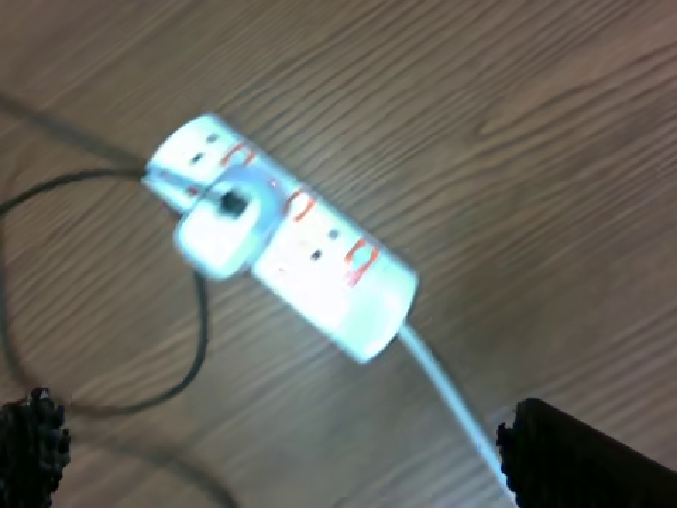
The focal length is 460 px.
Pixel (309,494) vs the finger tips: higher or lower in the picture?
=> lower
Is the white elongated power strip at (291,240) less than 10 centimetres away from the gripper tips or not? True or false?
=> false
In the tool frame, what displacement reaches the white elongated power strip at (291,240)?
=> 0.2 centimetres left, 4.8 centimetres down, 20.7 centimetres forward
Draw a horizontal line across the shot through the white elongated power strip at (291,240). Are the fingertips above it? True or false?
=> false
